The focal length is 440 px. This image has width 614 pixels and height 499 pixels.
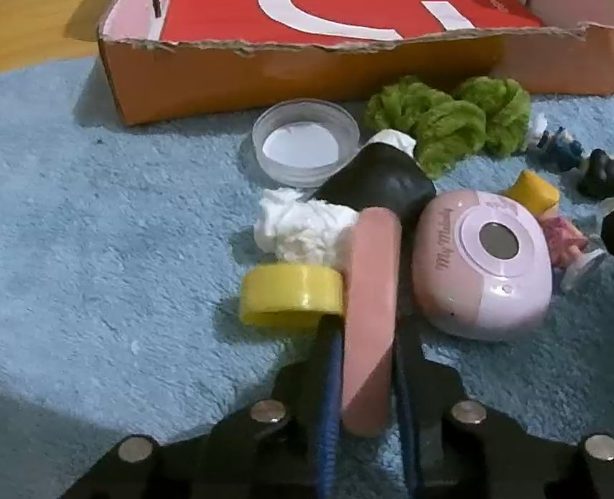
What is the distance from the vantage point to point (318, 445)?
0.076 m

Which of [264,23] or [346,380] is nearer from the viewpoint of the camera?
[346,380]

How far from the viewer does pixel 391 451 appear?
0.365 feet

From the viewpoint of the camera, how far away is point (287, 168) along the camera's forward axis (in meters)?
0.160

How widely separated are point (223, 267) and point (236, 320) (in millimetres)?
20

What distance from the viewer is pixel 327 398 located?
8.7 cm

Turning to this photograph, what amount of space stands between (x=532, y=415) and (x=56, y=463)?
0.474ft

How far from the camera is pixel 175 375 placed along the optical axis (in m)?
0.123

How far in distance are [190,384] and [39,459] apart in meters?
0.058

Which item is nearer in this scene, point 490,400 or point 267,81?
point 490,400

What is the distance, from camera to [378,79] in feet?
0.552

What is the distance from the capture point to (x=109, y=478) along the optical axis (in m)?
0.063

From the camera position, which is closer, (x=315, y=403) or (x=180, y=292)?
(x=315, y=403)

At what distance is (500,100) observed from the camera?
0.541ft

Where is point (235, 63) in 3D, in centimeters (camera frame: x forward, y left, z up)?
(15.0, 2.8, 6.8)

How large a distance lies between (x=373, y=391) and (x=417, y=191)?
70 millimetres

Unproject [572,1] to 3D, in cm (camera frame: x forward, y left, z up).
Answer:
(22.0, -17.5, 16.7)

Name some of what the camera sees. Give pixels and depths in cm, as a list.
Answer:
- pink stick [370,315]: 11.1 cm
